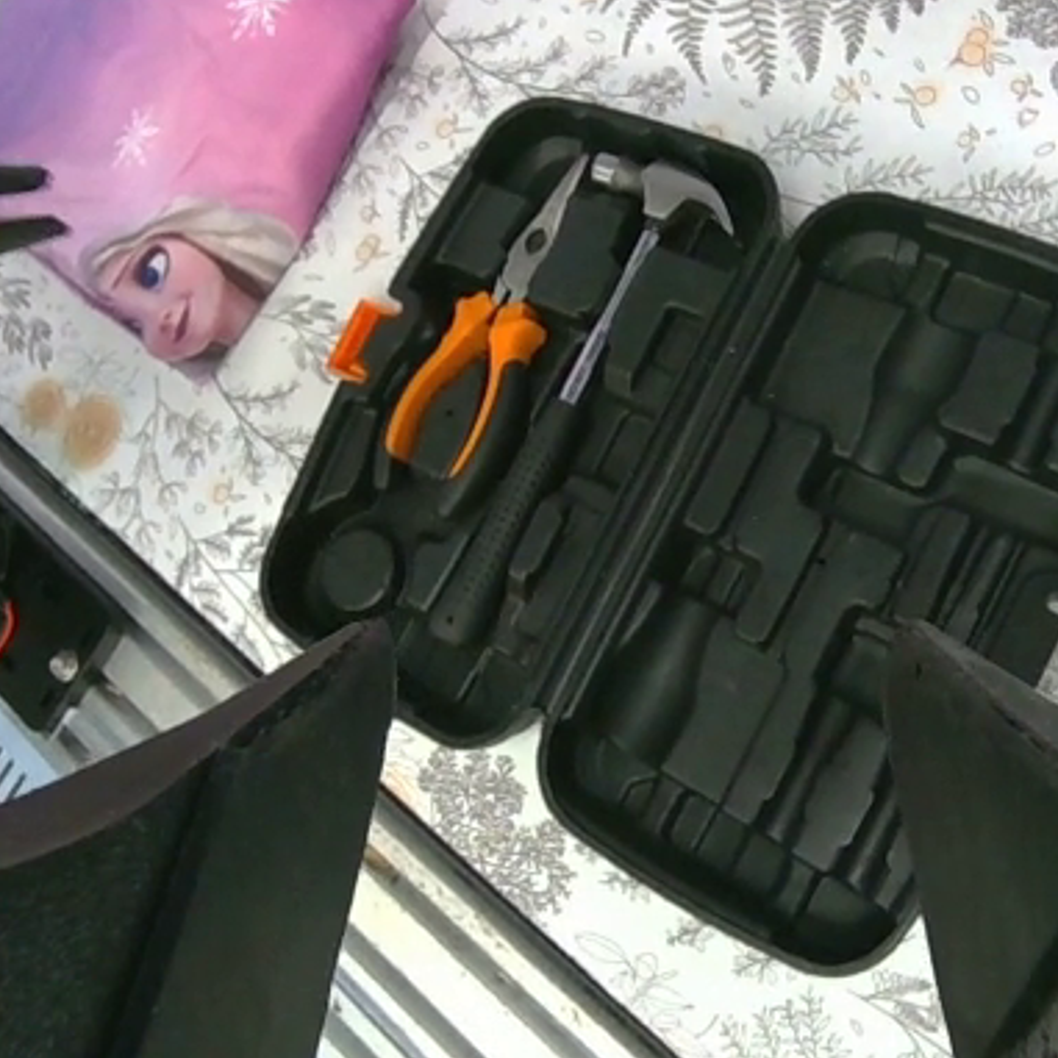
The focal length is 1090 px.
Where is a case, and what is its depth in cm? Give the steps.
Pixel: (867, 420)
Edges: (542, 785), (865, 196)
Size in the image = √((865 - 542)² + (785 - 196)²) = 672 px
Real size ≈ 24.3 cm
Distance = focal length × real size / size in the image = 1090 × 24.3 / 672 = 39.4 cm
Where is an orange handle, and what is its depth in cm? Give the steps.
Pixel: (467, 337)
Edges: (391, 455), (491, 295)
Size in the image = √((491 - 391)² + (455 - 295)²) = 189 px
Real size ≈ 7.8 cm
Distance = focal length × real size / size in the image = 1090 × 7.8 / 189 = 45.0 cm
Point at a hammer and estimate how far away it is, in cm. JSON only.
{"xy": [473, 595], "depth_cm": 42.7}
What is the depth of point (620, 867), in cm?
40.3
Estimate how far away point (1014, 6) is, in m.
0.43
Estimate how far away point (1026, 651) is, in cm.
34.0
